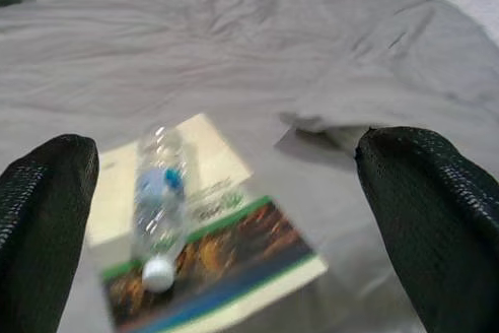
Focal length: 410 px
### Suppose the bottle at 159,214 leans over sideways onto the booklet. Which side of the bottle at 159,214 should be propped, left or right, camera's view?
Right

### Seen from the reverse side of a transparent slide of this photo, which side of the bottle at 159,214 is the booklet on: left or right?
Left

